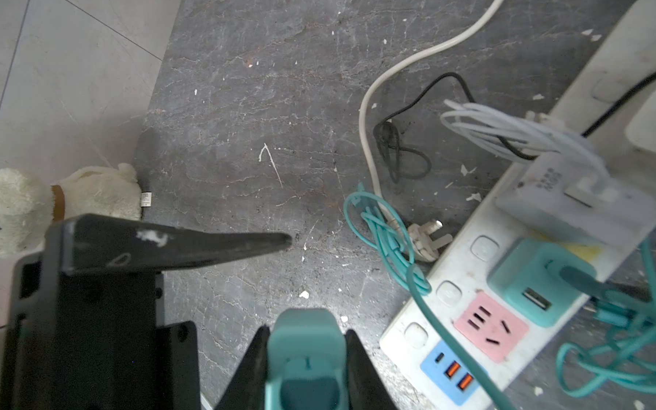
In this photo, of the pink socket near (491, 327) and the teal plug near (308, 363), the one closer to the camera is the teal plug.
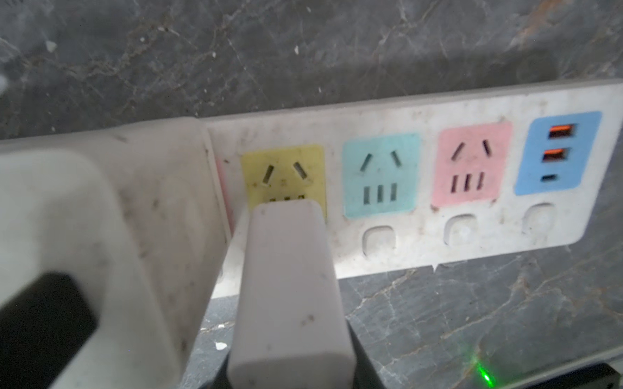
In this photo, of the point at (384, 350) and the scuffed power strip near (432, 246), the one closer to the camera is the scuffed power strip near (432, 246).
